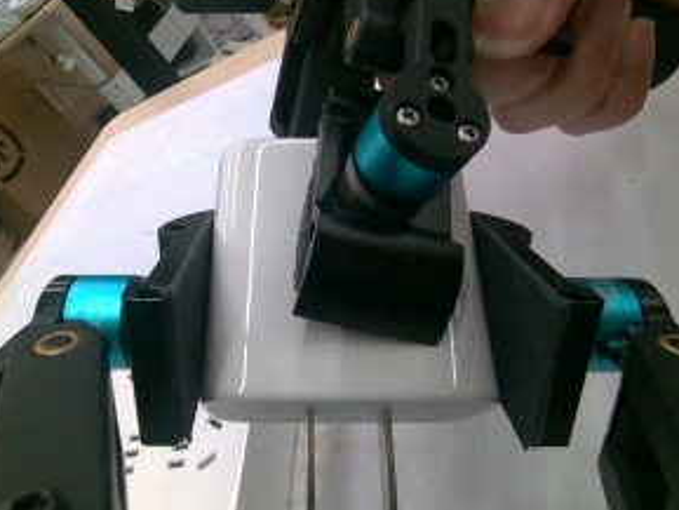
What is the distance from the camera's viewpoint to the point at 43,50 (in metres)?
2.466

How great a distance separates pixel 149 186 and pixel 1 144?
2375mm

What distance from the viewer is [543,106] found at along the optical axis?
0.143 metres

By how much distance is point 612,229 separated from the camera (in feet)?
0.634

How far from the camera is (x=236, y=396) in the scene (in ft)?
0.263

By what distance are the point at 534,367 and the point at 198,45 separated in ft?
10.347

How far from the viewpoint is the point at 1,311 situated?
409 millimetres

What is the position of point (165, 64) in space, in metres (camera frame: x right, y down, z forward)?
(-0.493, -0.538, 1.391)

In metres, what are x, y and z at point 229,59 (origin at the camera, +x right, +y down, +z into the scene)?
(-0.119, -0.209, 0.535)

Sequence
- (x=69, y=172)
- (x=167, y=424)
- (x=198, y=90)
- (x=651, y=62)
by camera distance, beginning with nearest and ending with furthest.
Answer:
(x=167, y=424) < (x=651, y=62) < (x=198, y=90) < (x=69, y=172)

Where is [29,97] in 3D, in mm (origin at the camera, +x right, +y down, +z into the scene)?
(-1551, -787, 2396)

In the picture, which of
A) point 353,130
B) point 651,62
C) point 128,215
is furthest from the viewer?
point 128,215

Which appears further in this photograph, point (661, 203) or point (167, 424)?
point (661, 203)

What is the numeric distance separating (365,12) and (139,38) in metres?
1.464

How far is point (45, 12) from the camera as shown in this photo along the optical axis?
1969mm

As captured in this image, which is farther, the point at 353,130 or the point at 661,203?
the point at 661,203

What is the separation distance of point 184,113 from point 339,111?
440mm

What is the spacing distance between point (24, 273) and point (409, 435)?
0.404 meters

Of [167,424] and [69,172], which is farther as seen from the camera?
[69,172]

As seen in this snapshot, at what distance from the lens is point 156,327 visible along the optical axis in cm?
7.1

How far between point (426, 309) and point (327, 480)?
0.122m

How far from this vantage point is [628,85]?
140 millimetres

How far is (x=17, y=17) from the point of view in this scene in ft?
6.526
